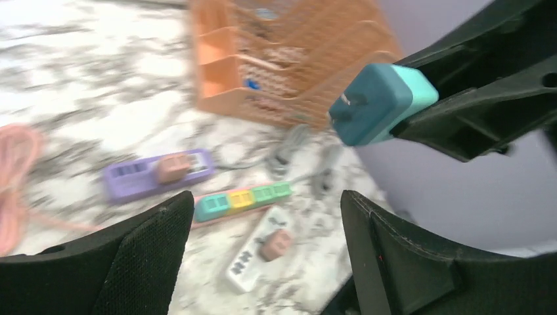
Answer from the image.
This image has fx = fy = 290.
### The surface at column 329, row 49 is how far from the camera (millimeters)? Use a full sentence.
From the viewpoint of this photo, the surface at column 329, row 49 is 588 millimetres away.

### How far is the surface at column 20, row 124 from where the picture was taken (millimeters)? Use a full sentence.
The photo places the surface at column 20, row 124 at a depth of 353 millimetres.

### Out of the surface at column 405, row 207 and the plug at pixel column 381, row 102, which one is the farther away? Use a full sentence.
As for the surface at column 405, row 207 and the plug at pixel column 381, row 102, the farther away is the surface at column 405, row 207.

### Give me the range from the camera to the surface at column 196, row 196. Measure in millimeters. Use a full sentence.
The surface at column 196, row 196 sits 467 millimetres from the camera.

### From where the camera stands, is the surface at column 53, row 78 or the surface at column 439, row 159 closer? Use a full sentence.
When the surface at column 53, row 78 and the surface at column 439, row 159 are compared by distance to the camera, the closer is the surface at column 53, row 78.

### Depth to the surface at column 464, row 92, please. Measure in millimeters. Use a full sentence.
The range from the camera to the surface at column 464, row 92 is 158 millimetres.

